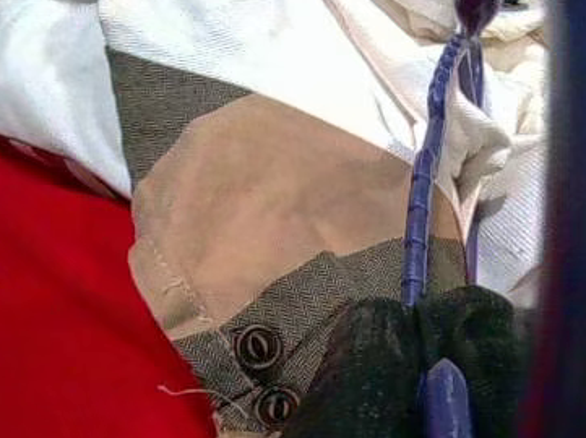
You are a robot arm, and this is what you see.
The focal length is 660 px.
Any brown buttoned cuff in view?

Yep.

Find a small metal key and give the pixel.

Not in frame.

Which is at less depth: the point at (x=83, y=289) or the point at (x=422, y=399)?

point at (x=422, y=399)

